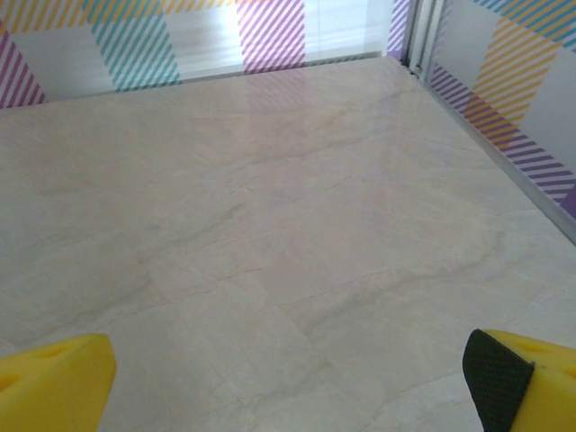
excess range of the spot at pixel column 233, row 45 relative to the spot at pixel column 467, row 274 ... 8.7 in
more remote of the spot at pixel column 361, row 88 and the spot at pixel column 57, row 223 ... the spot at pixel column 361, row 88
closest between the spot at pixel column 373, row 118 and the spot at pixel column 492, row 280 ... the spot at pixel column 492, row 280
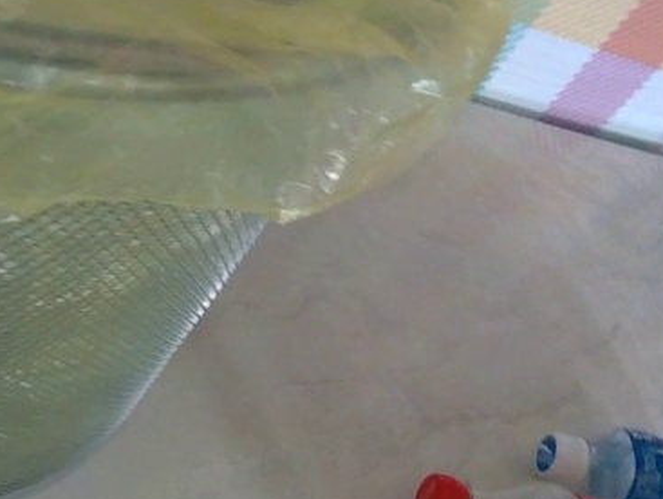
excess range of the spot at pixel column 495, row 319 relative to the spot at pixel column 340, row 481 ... 5.6 in
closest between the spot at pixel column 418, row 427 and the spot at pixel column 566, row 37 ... the spot at pixel column 418, row 427
